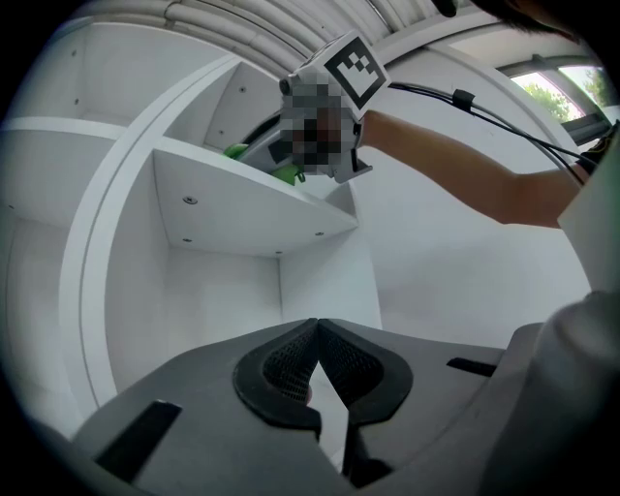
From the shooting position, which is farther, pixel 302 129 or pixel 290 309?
pixel 290 309

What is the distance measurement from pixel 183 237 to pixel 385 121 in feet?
1.11

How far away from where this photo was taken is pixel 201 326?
21.7 centimetres

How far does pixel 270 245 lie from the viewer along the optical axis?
0.905 ft

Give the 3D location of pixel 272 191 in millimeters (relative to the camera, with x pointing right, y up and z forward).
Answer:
(-37, 51, 127)

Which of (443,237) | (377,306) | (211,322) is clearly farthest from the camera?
(443,237)

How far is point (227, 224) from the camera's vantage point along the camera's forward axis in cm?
17.3

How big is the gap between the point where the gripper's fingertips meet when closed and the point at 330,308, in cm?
15.7

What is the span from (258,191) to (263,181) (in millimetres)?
12

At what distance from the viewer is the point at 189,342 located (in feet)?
0.63

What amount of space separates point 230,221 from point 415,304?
551 mm

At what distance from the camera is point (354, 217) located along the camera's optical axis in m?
0.23

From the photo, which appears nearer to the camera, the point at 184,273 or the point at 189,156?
the point at 189,156

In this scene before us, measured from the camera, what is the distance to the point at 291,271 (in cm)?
33.9

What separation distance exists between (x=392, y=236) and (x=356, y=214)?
0.34 metres

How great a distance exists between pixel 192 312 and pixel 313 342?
0.26 metres

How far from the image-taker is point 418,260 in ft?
1.40

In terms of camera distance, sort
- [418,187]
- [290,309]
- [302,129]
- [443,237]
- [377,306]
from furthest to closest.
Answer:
1. [418,187]
2. [443,237]
3. [290,309]
4. [377,306]
5. [302,129]

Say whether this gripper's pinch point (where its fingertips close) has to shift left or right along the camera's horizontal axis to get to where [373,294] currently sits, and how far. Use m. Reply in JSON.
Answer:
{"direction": "right", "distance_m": 0.083}

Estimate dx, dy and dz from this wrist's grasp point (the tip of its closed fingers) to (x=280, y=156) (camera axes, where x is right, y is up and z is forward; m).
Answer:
(-0.038, 0.137, 0.011)

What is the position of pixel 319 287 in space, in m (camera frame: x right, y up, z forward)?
(0.012, -0.077, 0.276)

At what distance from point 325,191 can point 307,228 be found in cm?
12.7

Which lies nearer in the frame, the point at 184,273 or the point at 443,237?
the point at 184,273

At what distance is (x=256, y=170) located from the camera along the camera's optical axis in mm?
114

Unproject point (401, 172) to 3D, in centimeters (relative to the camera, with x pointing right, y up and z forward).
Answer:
(35.2, 29.7, 49.5)

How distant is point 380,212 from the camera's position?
1.776 feet

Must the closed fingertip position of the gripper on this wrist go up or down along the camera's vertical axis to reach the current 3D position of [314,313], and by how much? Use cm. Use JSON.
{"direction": "down", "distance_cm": 7.9}
